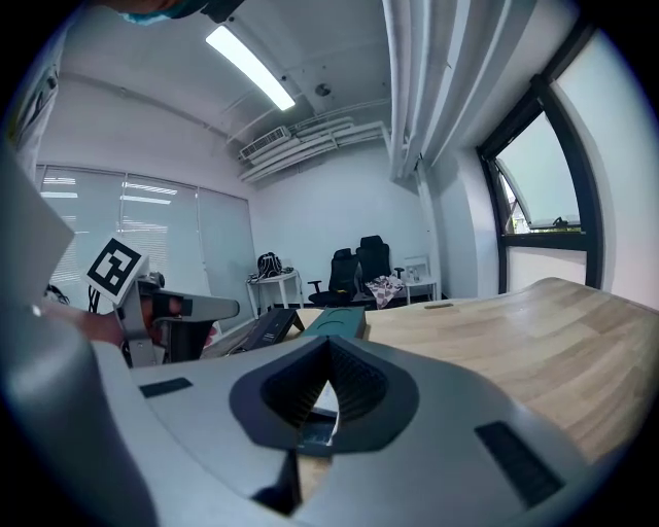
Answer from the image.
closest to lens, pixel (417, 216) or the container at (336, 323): The container at (336, 323)
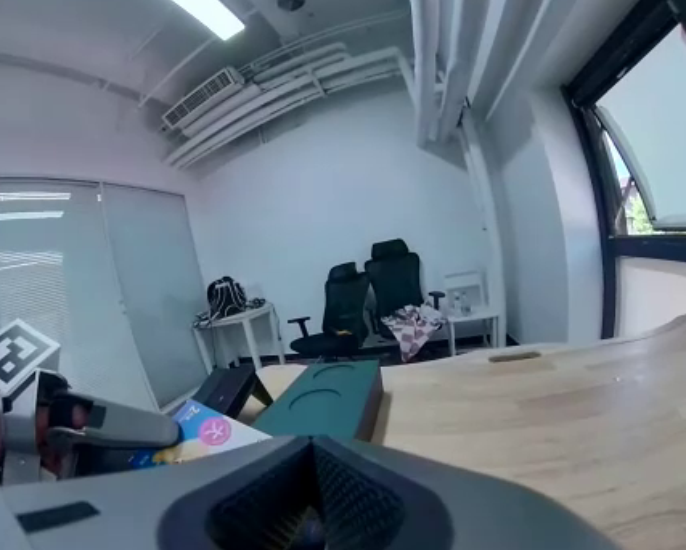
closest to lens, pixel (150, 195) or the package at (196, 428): The package at (196, 428)
